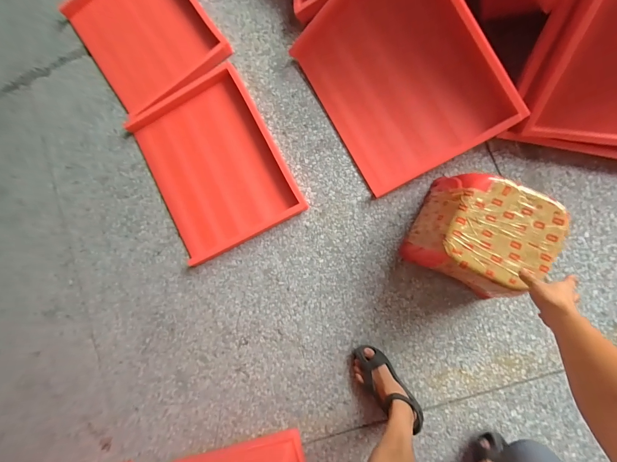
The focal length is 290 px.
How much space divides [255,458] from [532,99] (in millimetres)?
1257

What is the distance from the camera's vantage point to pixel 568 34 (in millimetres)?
701

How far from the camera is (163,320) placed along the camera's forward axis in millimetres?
1043

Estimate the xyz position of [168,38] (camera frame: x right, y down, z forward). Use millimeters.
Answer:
(-553, -760, 1136)

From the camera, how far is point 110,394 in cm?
105.6

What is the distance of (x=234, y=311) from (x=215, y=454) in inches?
17.65

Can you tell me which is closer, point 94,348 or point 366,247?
point 366,247

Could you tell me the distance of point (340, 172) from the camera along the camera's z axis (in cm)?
97.5

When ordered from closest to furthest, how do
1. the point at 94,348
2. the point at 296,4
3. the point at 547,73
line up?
the point at 547,73, the point at 296,4, the point at 94,348

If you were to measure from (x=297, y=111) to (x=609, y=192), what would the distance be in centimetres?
98.9

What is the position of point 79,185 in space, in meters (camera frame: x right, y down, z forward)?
(-0.895, -0.177, 1.127)

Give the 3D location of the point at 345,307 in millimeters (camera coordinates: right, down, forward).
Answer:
(122, 250, 943)

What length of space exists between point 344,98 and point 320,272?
581 millimetres

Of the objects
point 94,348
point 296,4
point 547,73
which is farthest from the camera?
point 94,348

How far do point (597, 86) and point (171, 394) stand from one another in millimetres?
1578

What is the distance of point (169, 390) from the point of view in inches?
39.75

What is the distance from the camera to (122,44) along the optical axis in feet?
3.757

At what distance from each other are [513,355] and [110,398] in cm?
136.9

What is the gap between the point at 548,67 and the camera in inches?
29.37

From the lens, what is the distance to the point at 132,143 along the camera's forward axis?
113.1 centimetres

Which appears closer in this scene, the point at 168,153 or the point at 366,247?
the point at 366,247

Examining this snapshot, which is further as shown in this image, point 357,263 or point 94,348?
point 94,348

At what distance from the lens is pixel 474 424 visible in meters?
0.862
